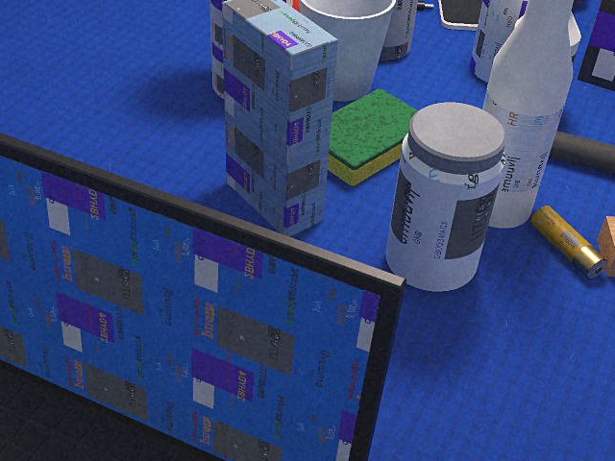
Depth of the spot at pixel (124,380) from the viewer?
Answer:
About 51.4 cm
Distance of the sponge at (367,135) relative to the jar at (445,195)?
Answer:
About 18.8 cm
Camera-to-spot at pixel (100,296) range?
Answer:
About 47.8 cm
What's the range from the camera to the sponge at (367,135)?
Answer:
About 75.1 cm
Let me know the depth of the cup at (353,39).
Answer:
About 77.3 cm
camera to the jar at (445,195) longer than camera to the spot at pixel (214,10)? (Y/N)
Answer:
N
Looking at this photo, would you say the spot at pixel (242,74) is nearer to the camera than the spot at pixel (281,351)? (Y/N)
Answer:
N
